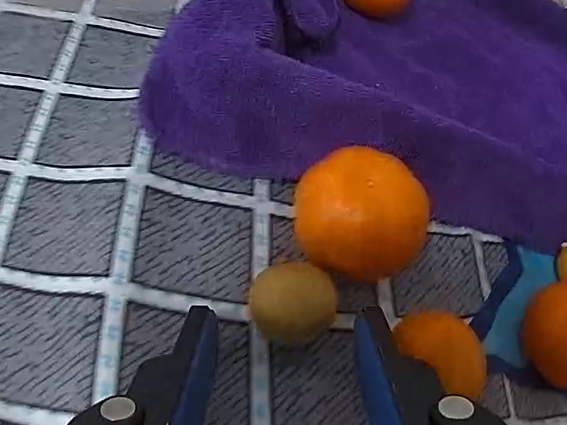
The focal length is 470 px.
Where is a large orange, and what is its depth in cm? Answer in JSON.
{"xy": [362, 213], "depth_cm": 12.9}
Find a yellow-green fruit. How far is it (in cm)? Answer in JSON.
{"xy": [293, 302], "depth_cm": 12.1}
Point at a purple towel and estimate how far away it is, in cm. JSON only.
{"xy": [446, 99], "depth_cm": 21.4}
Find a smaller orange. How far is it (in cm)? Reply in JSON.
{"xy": [446, 350], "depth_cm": 11.6}
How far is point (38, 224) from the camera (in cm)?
13.0
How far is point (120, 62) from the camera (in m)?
0.176
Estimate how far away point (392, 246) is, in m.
0.131
